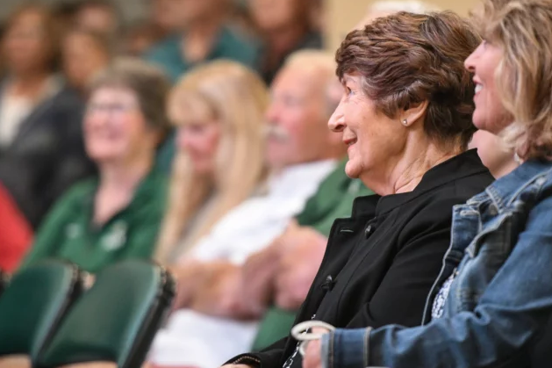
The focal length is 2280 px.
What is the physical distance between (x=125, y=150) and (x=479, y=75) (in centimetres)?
510

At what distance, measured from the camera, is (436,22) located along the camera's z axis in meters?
4.02

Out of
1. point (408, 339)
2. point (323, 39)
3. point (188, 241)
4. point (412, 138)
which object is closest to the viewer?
point (408, 339)

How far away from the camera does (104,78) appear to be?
9.19 metres

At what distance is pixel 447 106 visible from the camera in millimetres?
4034

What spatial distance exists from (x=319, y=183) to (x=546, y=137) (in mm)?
3095

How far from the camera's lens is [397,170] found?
4101 millimetres

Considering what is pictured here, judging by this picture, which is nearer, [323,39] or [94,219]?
[94,219]

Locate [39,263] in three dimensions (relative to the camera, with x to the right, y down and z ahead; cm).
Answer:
(-67, 22, 645)

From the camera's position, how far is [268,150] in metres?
7.86

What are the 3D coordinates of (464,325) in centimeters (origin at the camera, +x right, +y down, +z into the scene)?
(28, 21, 339)

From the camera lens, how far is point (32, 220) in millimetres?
11051

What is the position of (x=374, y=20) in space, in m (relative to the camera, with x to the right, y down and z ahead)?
(0.18, -0.30, 4.14)

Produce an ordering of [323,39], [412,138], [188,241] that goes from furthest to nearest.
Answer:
1. [323,39]
2. [188,241]
3. [412,138]

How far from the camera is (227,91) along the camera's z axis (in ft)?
27.9

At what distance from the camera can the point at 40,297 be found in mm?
6252

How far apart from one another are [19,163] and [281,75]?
363 centimetres

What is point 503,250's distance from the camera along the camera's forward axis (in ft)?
11.7

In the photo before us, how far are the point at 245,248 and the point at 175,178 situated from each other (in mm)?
1303

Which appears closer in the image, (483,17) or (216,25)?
(483,17)

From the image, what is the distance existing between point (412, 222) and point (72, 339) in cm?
213

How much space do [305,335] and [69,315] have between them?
2.43 meters
